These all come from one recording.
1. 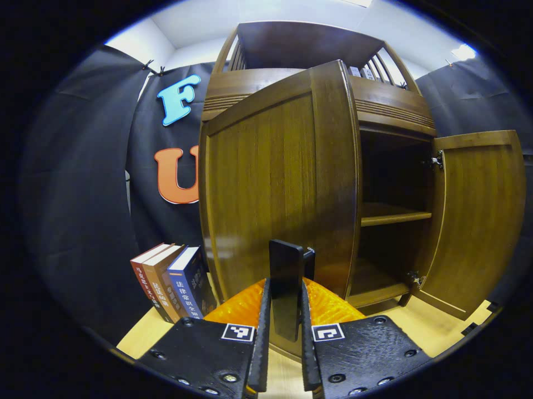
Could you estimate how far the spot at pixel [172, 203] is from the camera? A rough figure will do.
807 mm
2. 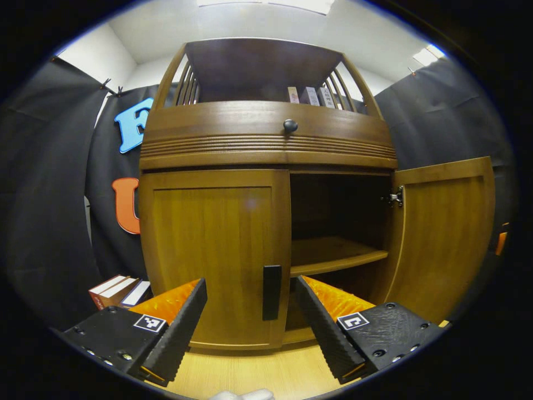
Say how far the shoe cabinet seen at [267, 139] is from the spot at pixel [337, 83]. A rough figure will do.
613 mm
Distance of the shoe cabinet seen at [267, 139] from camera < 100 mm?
no
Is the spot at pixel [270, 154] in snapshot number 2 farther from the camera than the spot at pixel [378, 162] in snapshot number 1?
no
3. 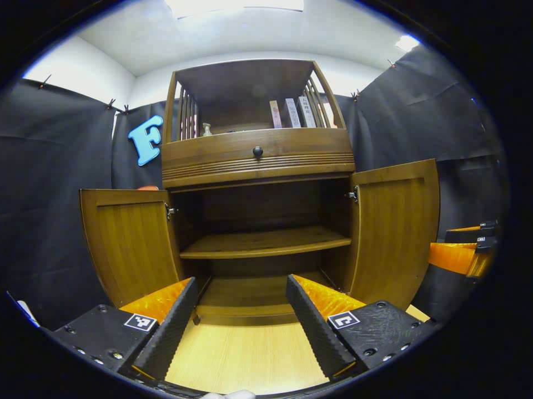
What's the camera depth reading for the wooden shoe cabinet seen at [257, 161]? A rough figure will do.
466 mm
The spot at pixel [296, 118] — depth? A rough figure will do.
707 mm
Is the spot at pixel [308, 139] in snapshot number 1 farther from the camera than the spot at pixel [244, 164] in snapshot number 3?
no
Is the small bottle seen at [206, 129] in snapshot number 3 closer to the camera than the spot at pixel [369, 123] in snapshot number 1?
no
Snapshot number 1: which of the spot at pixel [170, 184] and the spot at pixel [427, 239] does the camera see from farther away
the spot at pixel [170, 184]
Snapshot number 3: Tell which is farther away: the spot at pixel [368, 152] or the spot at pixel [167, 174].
the spot at pixel [368, 152]
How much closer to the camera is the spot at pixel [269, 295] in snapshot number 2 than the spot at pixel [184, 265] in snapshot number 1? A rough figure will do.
70 mm
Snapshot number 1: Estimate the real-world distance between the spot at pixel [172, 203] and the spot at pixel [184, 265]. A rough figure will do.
554 mm
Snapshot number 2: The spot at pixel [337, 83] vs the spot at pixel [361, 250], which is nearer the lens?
the spot at pixel [361, 250]
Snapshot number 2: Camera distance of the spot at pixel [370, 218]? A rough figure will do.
458 mm
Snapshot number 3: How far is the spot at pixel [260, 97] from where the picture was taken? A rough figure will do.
803 mm
